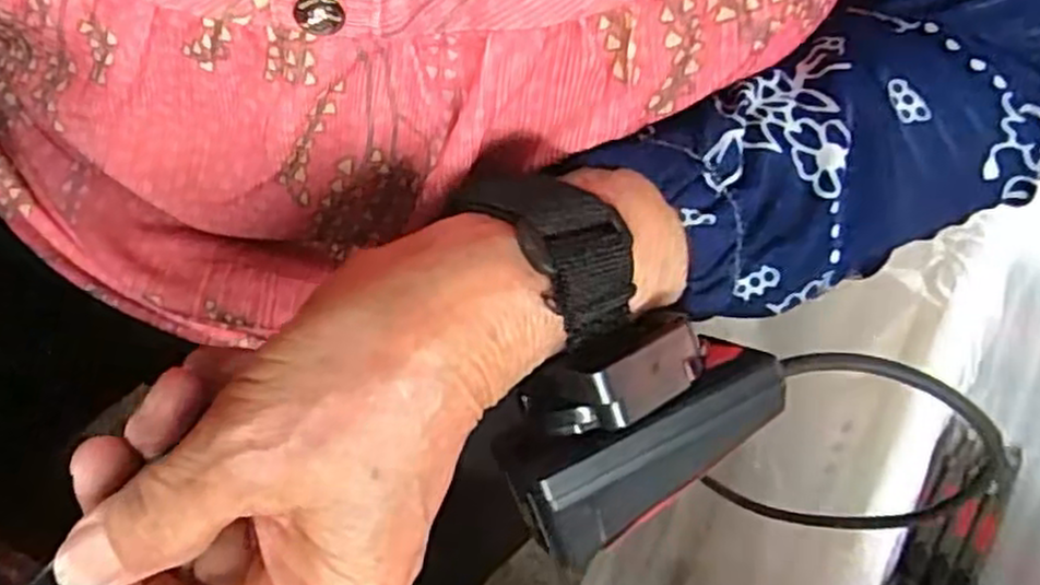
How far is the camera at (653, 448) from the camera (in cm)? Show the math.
Edge pixels: (534, 538), (775, 355)
Actual size ≈ 7.1 cm
Size in the image = √((775 − 534)² + (538 − 355)²) = 303 px
Focal length ≈ 800 px
Depth = focal length × actual size ÷ size in the image = 800 × 7.1 ÷ 303 = 18.7 cm
